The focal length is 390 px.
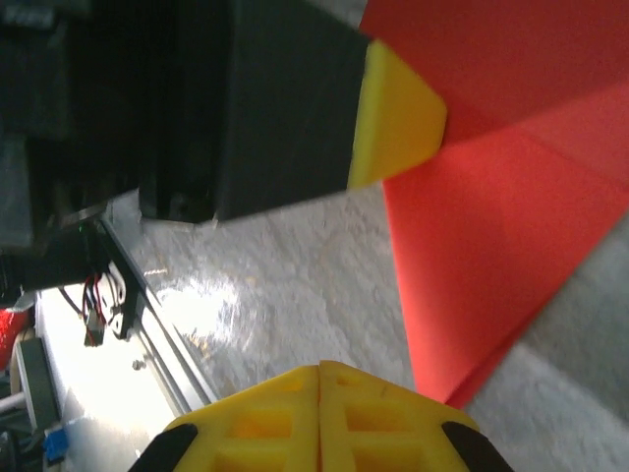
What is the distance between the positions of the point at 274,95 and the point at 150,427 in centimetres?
34.3

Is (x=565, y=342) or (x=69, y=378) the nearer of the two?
(x=565, y=342)

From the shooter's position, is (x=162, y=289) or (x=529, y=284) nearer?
(x=529, y=284)

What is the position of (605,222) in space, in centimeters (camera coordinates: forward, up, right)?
(8.9, 0.3, 6.8)

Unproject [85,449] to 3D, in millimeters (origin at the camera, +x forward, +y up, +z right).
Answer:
(522, -293, -317)

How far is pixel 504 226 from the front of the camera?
0.348 ft

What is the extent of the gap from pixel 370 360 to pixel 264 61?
112 millimetres

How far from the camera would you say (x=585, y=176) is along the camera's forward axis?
0.091 m

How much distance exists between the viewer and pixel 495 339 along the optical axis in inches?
4.36

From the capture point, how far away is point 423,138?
4.24 inches

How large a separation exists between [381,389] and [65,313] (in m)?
0.585

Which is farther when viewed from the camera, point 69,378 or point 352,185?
point 69,378

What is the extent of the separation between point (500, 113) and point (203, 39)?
0.079 meters

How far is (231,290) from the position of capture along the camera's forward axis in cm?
21.5

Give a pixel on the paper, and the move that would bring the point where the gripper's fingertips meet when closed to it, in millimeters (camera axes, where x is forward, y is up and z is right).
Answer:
(491, 247), offset (16, 32, 49)

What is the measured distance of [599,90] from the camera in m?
0.088

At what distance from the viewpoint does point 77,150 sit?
0.079 m

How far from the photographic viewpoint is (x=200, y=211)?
0.101 metres
